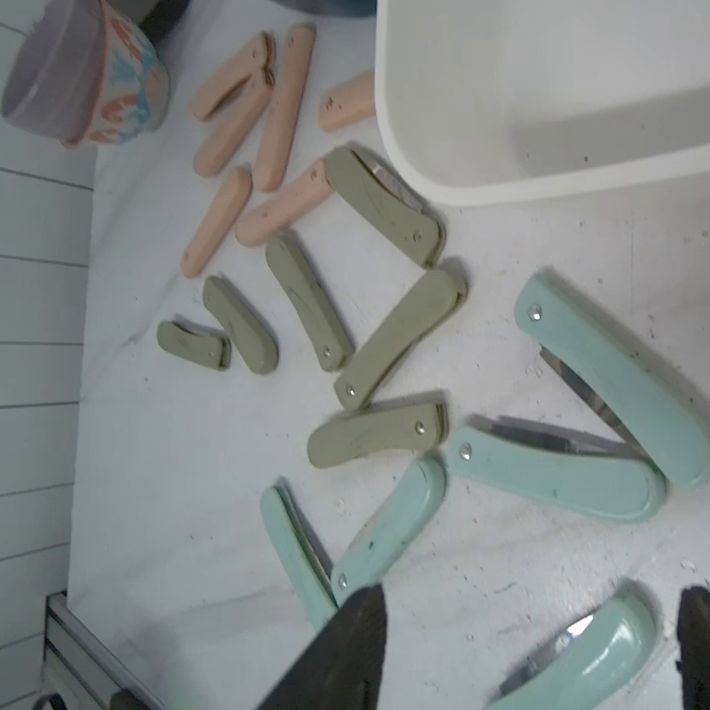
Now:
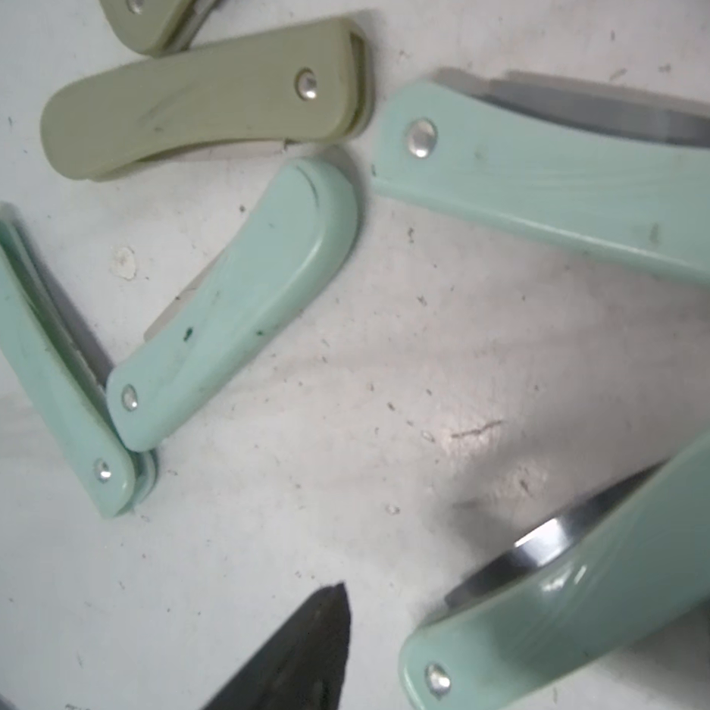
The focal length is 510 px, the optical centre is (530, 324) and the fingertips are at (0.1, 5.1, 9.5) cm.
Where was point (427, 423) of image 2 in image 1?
[482, 586]
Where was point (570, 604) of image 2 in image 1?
[560, 689]
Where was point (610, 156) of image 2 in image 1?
[537, 458]
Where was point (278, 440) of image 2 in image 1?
[413, 601]
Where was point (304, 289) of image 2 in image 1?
[423, 518]
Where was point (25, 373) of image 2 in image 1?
[289, 568]
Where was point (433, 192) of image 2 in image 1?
[472, 474]
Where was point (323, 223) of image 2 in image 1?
[429, 486]
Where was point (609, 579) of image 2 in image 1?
[569, 669]
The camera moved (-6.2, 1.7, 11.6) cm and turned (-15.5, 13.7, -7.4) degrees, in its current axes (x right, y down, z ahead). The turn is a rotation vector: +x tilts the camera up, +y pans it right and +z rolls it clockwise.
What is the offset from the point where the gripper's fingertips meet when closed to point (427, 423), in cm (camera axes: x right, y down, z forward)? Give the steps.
In image 1: (482, 586)
Lens distortion: small
Without the rotation = (482, 586) rotated by (15.5, -13.7, 7.4) degrees = (340, 424)
Disparity in x = 340 - 427 = -87 px
Pixels from centre = 340 - 530 = -190 px
Depth = (focal length × move right - pixels from centre × move ahead) / disparity = (510 × (-6.2) - (-190) × 11.6) / (-87) = (-3162 - (-2204)) / (-87) = -958 / (-87) = 11.0 cm
Right of the camera = (x - centre x) × depth / focal length = (427 - 530) × 11.0 / 510 = -2.2 cm
Down from the camera = (y - centre y) × depth / focal length = (423 - 324) × 11.0 / 510 = 2.1 cm
From the fingertips = (right, down, depth) - fingertips = (-2.2, 2.1, 11.0) - (0.1, 5.1, 9.5) = (-2.3, -3.0, 1.5) cm
If I closed now, would that point be between the fingertips? no
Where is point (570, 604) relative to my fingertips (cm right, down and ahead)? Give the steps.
In image 1: (560, 689)
Lens distortion: small
Without the rotation = (560, 689) rotated by (15.5, -13.7, 7.4) degrees = (407, 509)
Disparity in x = 407 - 570 = -163 px
Pixels from centre = 407 - 530 = -123 px
Depth = (focal length × move right - pixels from centre × move ahead) / disparity = (510 × (-6.2) - (-123) × 11.6) / (-163) = (-3162 - (-1426.8)) / (-163) = -1735.2 / (-163) = 10.6 cm
Right of the camera ≈ 0.8 cm
Down from the camera ≈ 5.4 cm
From the fingertips = (right, down, depth) - fingertips = (0.8, 5.4, 10.6) - (0.1, 5.1, 9.5) = (0.7, 0.3, 1.1) cm
If I closed now, would that point be between the fingertips? maybe
